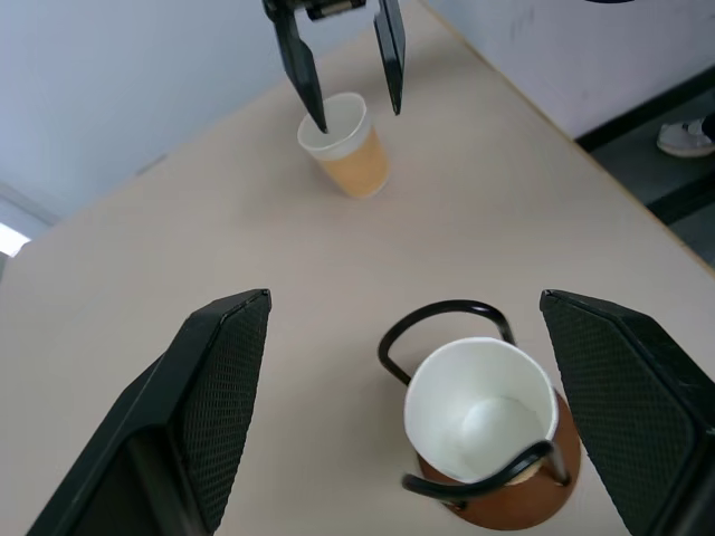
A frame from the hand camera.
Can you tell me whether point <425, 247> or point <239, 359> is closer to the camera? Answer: point <239, 359>
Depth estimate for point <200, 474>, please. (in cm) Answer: 6.6 cm
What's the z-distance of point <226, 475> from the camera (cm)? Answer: 7.5 cm
